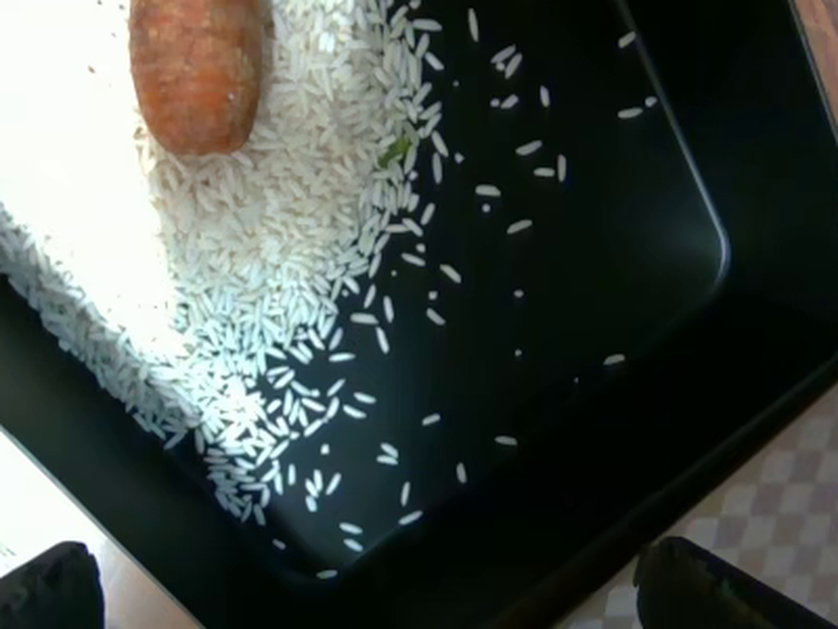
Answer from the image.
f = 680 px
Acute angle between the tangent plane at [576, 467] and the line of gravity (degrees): 5
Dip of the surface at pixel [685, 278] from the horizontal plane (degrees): 2
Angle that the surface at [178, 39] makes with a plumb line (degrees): 75
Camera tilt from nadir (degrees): 23
